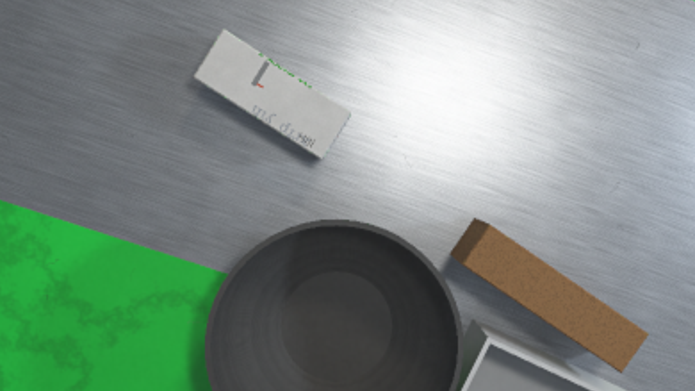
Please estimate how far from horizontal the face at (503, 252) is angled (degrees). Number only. 0
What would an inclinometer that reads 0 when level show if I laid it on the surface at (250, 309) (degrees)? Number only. 49
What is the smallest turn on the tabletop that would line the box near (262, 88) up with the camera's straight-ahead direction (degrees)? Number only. 57
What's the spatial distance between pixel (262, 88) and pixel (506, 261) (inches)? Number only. 6
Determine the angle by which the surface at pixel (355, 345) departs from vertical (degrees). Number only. 90
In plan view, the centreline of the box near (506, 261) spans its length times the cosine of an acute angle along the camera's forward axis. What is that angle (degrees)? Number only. 56
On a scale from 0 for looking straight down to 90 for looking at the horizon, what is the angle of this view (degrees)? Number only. 2
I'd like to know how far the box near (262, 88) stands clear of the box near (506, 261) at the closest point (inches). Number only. 4
